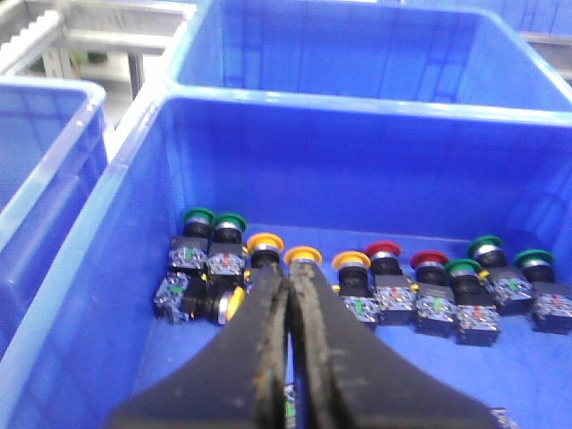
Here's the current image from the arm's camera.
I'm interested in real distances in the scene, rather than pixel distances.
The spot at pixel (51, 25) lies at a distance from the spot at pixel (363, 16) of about 25.3 in.
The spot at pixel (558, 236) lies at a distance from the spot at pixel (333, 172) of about 9.5 in.
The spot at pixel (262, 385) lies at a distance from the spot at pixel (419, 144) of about 15.5 in.
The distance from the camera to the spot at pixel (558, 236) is 18.0 in.
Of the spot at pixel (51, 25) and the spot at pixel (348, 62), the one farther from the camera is the spot at pixel (51, 25).
